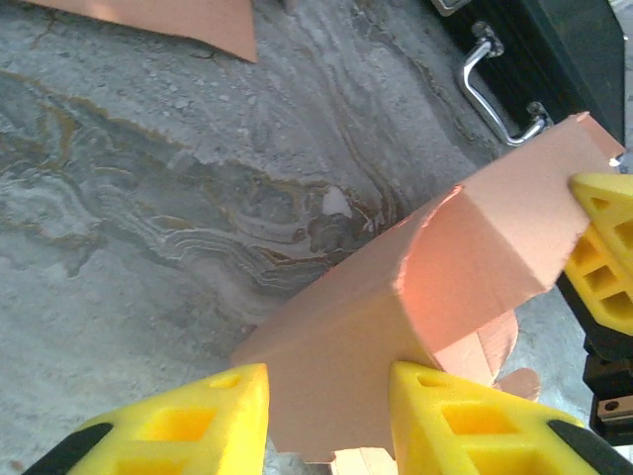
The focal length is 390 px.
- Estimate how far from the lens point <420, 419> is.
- 6 centimeters.
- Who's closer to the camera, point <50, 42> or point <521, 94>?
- Point <50, 42>.
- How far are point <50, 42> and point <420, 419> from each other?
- 18 centimeters.
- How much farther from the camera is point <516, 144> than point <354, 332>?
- 27 centimeters.
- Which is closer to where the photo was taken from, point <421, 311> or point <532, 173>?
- Point <421, 311>.
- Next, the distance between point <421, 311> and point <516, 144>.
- 31 centimeters.
